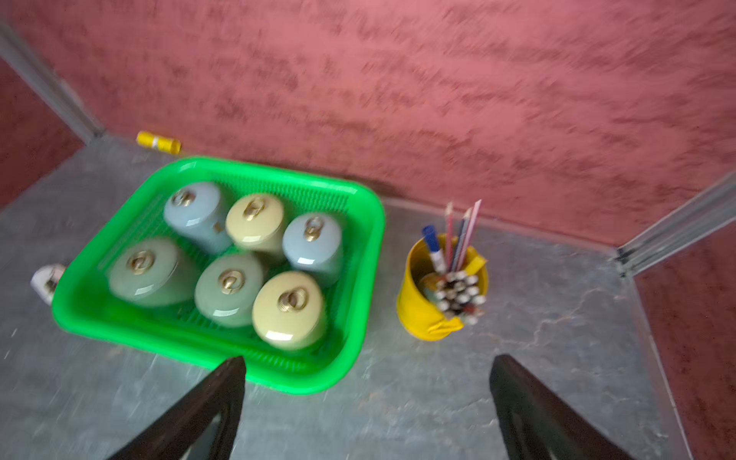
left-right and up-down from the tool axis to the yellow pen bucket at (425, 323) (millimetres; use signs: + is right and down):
75, 156
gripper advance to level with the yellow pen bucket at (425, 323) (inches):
7
